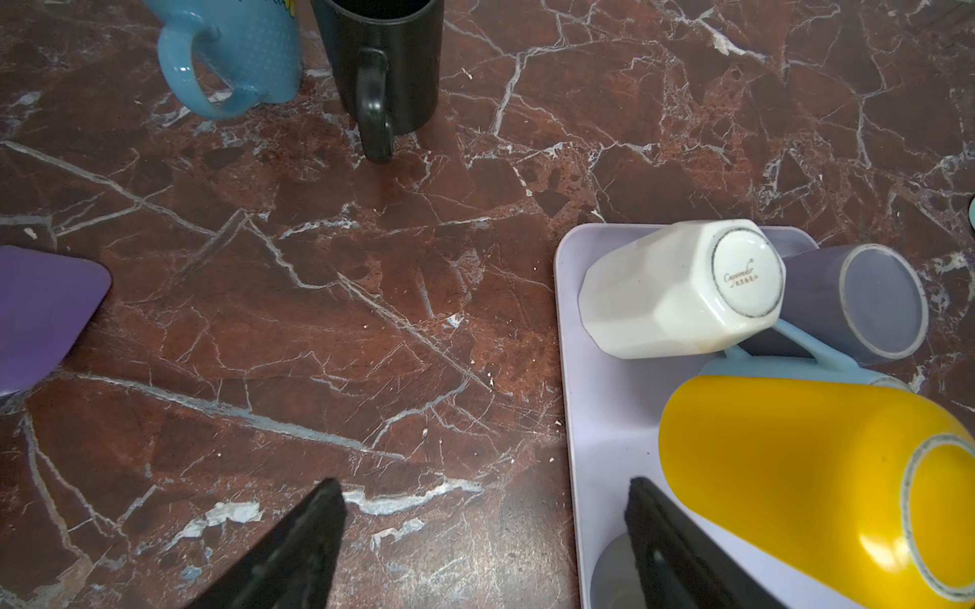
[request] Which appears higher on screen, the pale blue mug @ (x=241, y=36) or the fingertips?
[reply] The pale blue mug @ (x=241, y=36).
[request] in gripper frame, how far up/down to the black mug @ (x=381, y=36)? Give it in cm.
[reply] 12.7 cm up.
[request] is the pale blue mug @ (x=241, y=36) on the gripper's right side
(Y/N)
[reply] N.
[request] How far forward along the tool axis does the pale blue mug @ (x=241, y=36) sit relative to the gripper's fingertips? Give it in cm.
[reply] 18.1 cm.
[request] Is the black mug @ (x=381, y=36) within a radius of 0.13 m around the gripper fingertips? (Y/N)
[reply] N.
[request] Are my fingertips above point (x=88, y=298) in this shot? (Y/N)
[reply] N.
